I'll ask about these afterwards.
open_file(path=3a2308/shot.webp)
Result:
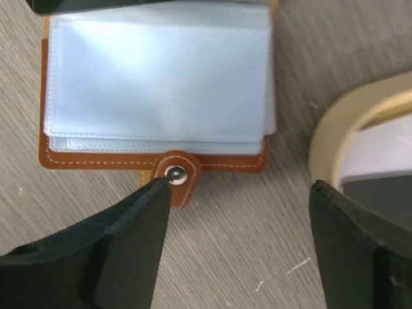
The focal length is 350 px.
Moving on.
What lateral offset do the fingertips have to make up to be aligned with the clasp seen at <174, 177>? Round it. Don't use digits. three centimetres left
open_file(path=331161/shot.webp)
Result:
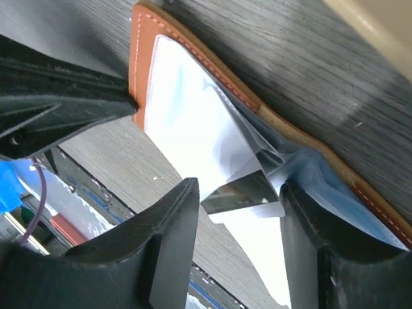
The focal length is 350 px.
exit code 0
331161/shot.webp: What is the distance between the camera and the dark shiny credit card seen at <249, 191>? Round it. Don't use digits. fourteen centimetres
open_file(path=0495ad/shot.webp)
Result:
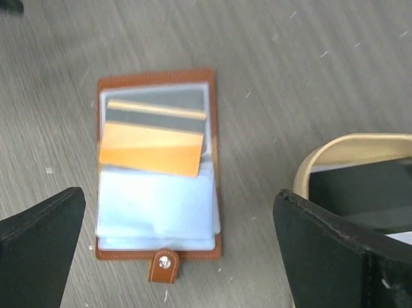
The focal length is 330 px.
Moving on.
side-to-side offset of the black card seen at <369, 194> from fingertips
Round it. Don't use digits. fourteen centimetres right
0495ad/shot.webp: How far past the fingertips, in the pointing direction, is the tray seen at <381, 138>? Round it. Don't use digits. seven centimetres
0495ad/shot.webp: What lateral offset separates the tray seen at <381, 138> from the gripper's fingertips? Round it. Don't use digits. fourteen centimetres right
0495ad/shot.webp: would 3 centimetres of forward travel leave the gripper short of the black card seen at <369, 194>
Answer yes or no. yes
